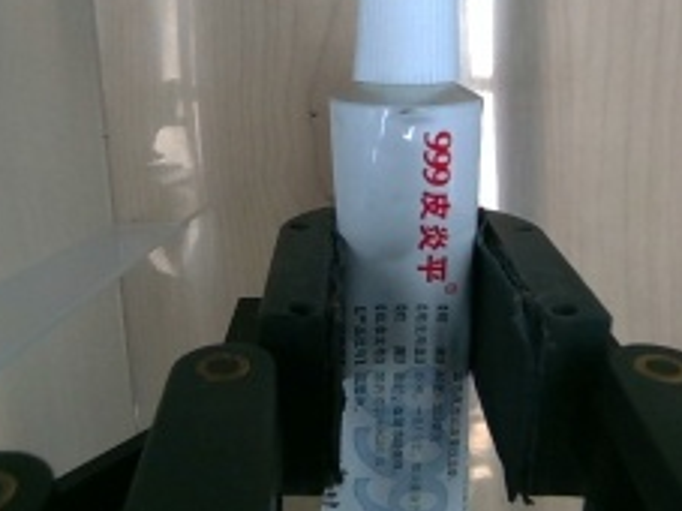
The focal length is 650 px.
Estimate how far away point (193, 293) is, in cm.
15.0
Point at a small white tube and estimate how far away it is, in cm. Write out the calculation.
Position in the image: (407, 112)
Opposite edges: (346, 270), (466, 274)
Size in pixels = sqrt((466 - 346)^2 + (274 - 270)^2) = 120 px
Real size ≈ 1.7 cm
Depth = focal length * real size / size in pixels = 650 * 1.7 / 120 = 9.2 cm
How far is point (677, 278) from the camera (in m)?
0.151
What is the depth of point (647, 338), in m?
0.154
